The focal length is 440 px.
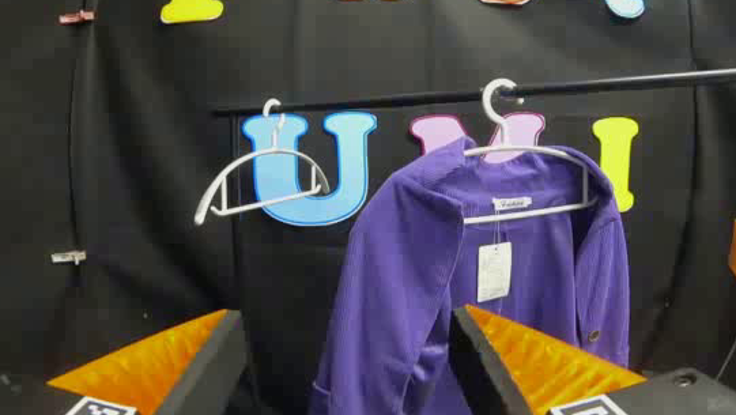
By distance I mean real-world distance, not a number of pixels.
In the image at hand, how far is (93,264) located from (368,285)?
36.94 inches

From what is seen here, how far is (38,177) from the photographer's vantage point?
85.9cm

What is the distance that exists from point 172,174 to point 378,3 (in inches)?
28.27

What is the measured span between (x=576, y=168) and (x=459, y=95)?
198mm

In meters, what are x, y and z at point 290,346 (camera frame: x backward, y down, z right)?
(-1.146, 0.446, -0.204)

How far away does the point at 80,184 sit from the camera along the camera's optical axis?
0.991 metres

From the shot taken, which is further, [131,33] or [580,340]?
[131,33]

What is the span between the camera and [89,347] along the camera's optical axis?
1.044m

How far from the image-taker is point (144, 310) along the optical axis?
43.50 inches

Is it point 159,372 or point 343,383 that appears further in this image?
point 343,383

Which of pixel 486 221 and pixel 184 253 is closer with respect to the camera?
pixel 486 221

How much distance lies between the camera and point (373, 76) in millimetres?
994

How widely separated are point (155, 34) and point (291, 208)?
61.8 cm

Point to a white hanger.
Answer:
(501, 105)

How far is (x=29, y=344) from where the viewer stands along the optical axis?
812 millimetres

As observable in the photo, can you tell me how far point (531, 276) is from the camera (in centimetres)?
58.3

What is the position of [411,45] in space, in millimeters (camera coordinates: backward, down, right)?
(-983, -441, 110)

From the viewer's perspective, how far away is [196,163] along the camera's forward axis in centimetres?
101.8

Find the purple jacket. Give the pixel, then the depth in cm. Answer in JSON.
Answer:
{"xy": [430, 293], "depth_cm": 50.5}
